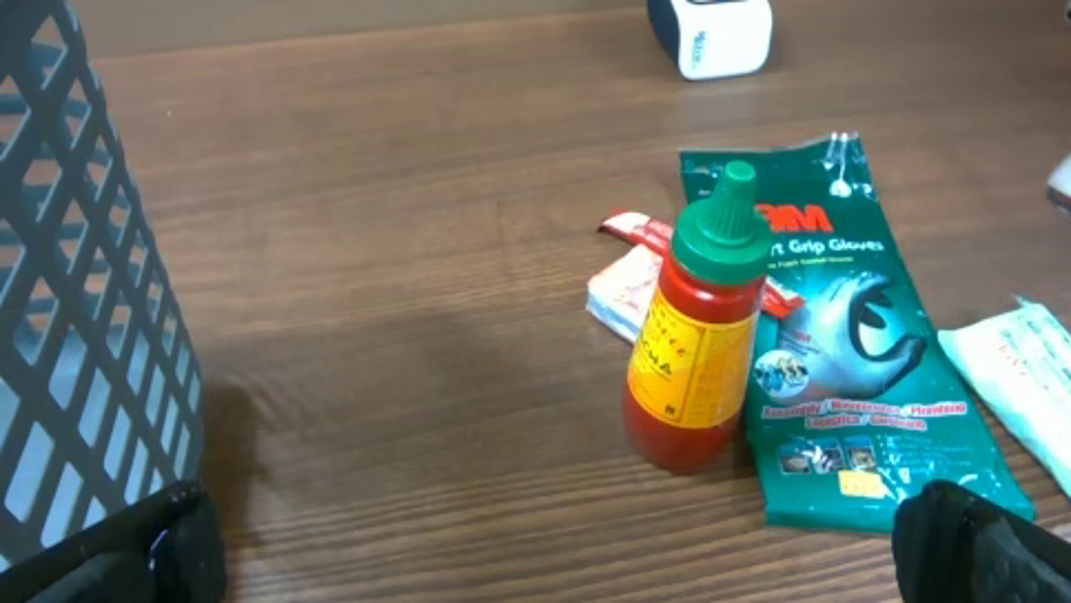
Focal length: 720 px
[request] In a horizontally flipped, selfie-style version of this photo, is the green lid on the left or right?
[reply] left
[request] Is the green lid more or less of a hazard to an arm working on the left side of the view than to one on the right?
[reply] less
